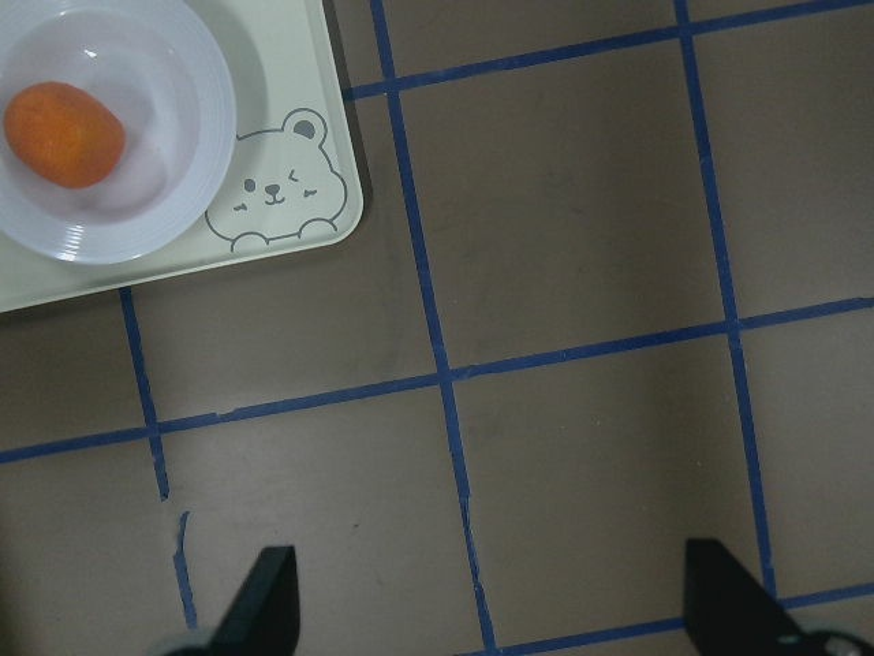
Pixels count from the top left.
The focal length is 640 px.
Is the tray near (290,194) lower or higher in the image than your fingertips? higher
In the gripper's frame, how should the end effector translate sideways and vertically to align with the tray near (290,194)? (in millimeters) left: 134 mm, up: 125 mm
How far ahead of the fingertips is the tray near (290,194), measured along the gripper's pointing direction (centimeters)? 36.7 cm
